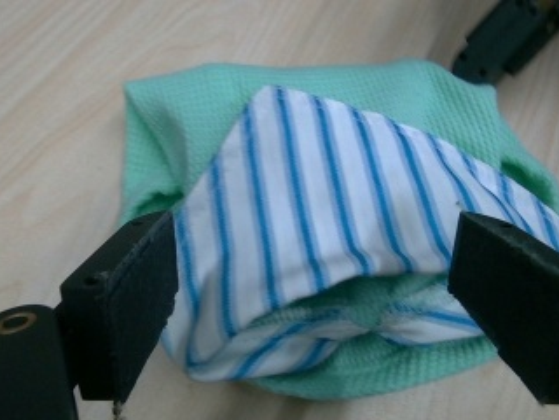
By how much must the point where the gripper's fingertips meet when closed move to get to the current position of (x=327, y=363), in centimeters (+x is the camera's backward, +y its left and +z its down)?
(-1.5, -0.6, 4.5)

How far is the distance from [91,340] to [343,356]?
0.089m

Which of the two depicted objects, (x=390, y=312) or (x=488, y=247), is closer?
(x=488, y=247)

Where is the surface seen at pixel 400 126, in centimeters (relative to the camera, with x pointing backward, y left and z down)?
(-11.7, -3.8, -2.6)

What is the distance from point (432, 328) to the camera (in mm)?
108

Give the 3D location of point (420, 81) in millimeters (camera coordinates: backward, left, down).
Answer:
(-155, -58, -53)

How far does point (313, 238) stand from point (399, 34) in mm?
153

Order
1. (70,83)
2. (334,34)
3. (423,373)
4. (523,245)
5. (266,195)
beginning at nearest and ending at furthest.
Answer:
(523,245)
(266,195)
(423,373)
(70,83)
(334,34)

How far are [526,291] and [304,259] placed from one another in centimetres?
4.7

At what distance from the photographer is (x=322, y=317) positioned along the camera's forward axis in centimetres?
11.5

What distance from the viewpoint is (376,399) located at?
0.439 ft

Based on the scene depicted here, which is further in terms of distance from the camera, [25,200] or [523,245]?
[25,200]

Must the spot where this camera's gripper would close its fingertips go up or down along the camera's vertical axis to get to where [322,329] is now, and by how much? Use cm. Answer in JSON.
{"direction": "down", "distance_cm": 3.0}

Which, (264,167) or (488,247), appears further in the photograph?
(264,167)

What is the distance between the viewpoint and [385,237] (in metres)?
0.101

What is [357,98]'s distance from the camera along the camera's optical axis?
0.501ft

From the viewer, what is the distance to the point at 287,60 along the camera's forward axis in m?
0.185

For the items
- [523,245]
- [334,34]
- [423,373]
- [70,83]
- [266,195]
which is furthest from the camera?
[334,34]

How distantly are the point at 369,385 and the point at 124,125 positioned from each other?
142 millimetres

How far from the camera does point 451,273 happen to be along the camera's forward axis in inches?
3.58

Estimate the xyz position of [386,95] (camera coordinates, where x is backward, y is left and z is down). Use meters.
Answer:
(-0.153, -0.044, -0.046)

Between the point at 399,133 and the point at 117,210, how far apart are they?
0.358 feet

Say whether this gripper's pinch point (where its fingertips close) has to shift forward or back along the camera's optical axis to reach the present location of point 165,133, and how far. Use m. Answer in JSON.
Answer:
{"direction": "forward", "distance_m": 0.035}

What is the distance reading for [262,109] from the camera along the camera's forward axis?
11.3 centimetres

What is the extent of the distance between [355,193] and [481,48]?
0.347 feet

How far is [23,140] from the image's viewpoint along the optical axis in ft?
0.517

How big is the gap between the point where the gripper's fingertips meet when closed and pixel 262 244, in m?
0.022
